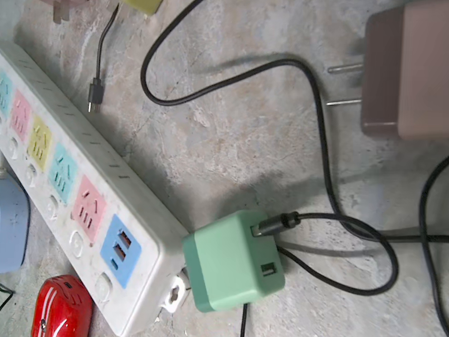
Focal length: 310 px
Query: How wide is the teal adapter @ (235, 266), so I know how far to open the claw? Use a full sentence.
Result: From the image, the width of the teal adapter @ (235, 266) is estimated at 4.9 centimetres.
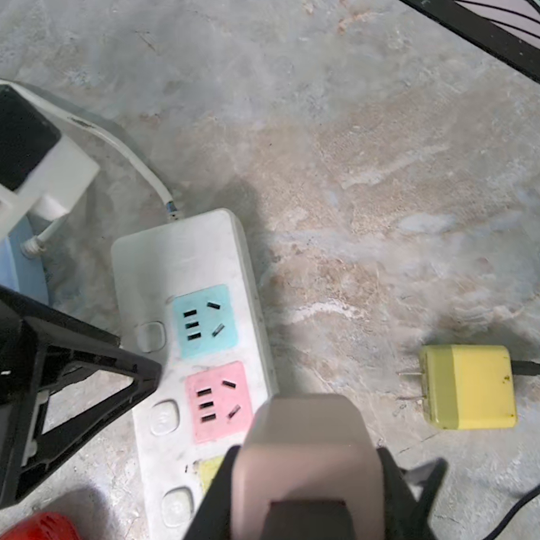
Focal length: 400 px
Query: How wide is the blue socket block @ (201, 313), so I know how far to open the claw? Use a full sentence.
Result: From the image, the width of the blue socket block @ (201, 313) is estimated at 3.3 centimetres.
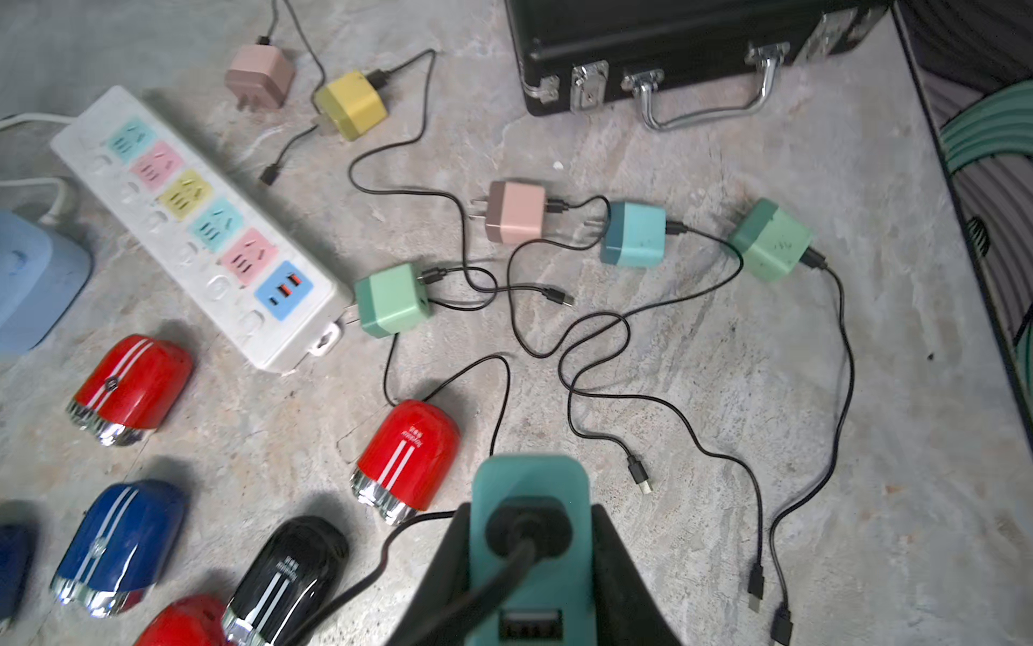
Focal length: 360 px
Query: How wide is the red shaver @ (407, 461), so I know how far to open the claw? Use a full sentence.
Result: From the image, the width of the red shaver @ (407, 461) is estimated at 5.3 centimetres.
